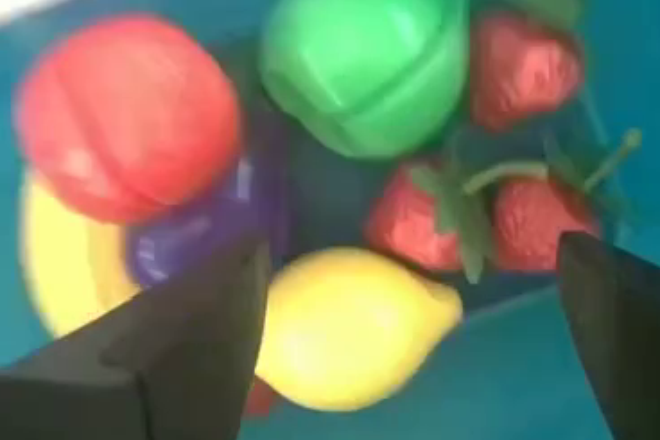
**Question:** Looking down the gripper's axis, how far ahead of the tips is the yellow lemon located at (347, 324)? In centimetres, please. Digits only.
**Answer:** 2.3

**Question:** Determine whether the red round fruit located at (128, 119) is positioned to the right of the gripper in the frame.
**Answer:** No.

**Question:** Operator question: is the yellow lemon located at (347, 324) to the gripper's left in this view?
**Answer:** Yes.

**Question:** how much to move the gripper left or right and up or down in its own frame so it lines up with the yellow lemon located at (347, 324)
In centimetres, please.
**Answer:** left by 1.2, down by 2.8

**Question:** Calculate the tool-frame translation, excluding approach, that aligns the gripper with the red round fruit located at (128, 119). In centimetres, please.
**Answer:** left by 5.3, up by 2.6

